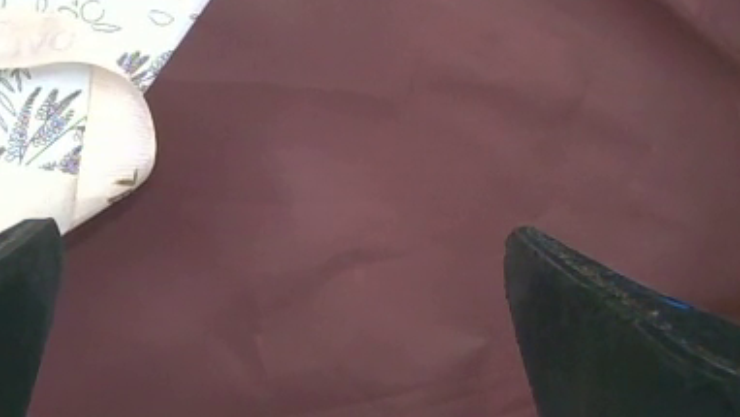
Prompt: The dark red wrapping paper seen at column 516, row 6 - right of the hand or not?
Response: yes

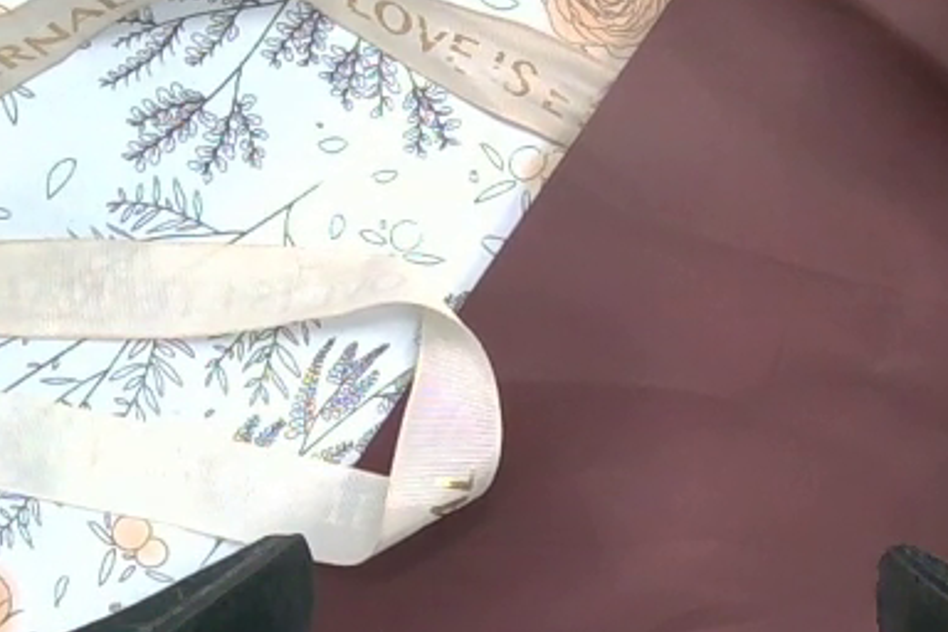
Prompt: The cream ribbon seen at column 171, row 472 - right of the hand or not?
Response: no

